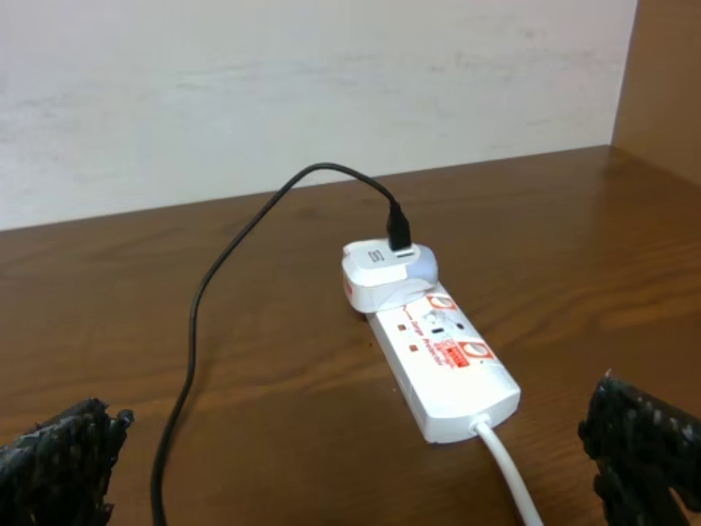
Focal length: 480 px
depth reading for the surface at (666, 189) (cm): 56
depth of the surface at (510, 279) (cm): 42
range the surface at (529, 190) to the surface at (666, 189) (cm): 16
